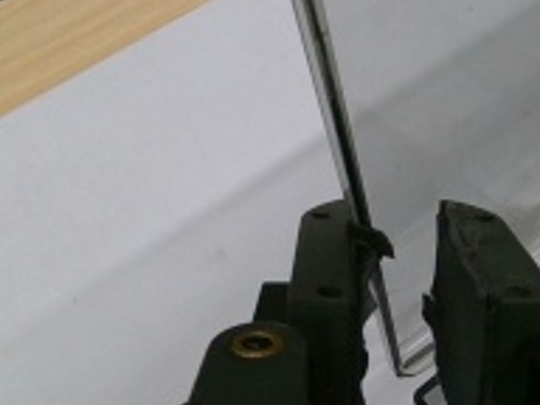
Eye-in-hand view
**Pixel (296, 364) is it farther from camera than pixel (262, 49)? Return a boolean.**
false

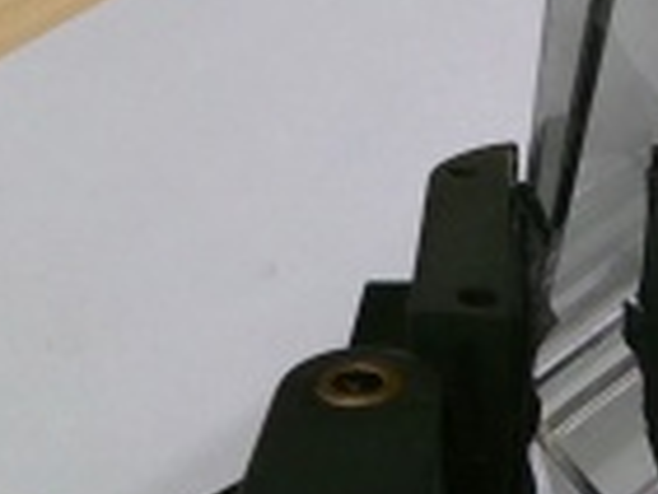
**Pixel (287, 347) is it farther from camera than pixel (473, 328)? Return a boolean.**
true

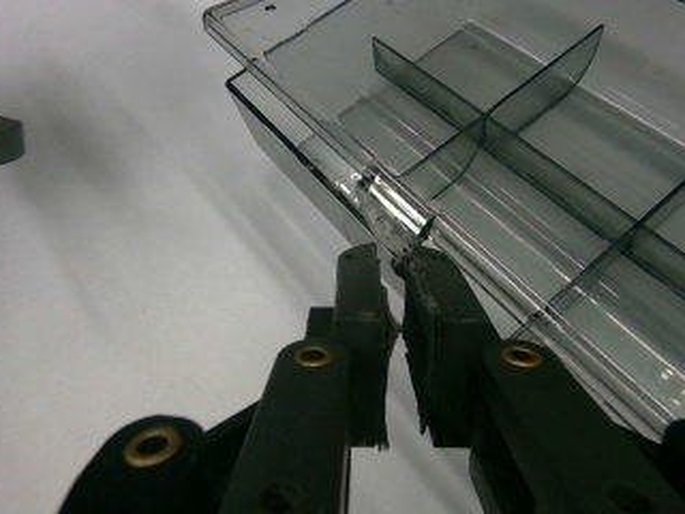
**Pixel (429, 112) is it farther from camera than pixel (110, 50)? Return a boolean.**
false

